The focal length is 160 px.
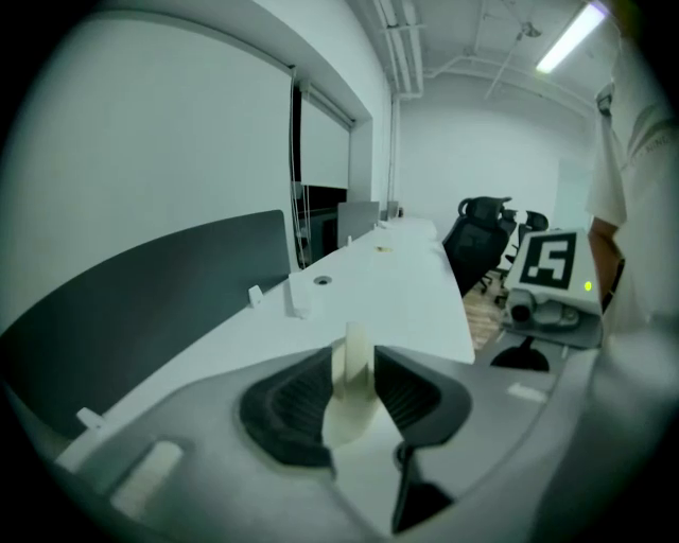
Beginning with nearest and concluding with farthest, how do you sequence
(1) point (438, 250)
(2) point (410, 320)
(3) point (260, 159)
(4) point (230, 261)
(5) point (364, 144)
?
(4) point (230, 261) < (2) point (410, 320) < (3) point (260, 159) < (1) point (438, 250) < (5) point (364, 144)

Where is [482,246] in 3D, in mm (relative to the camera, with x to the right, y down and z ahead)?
(726, -123, 696)

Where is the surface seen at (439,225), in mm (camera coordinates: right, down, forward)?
(1522, -719, 2328)

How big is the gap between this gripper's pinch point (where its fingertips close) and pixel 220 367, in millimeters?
329

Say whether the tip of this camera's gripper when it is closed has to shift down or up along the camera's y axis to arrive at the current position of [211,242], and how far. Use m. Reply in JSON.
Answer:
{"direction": "up", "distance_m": 0.114}

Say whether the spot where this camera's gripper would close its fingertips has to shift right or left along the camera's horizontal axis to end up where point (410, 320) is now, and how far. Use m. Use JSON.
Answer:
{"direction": "right", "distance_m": 0.161}

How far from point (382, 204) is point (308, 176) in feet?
4.238

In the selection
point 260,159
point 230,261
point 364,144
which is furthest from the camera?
point 364,144

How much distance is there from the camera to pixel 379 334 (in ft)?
1.164

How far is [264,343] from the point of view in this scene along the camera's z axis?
31.8 centimetres

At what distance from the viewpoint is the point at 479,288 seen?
6.435 feet

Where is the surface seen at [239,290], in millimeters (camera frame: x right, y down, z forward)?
(-284, 55, 381)

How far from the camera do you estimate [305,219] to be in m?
0.917

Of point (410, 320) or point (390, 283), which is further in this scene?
point (390, 283)

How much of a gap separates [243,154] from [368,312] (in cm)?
69.1

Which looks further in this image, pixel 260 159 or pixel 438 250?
pixel 438 250

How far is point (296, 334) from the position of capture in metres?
0.348

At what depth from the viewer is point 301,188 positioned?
847 mm

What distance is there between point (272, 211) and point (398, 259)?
23.68 inches

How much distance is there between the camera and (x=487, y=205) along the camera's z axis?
2.141 feet

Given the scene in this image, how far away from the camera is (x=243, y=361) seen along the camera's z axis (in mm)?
270

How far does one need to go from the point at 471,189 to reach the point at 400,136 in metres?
1.376

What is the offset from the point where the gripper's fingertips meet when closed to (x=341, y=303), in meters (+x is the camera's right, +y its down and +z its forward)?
(-0.021, 0.046, 0.346)

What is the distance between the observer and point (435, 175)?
81.24 inches

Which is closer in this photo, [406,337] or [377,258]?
[406,337]

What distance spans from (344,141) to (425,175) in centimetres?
163.7

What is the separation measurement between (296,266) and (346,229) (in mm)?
346
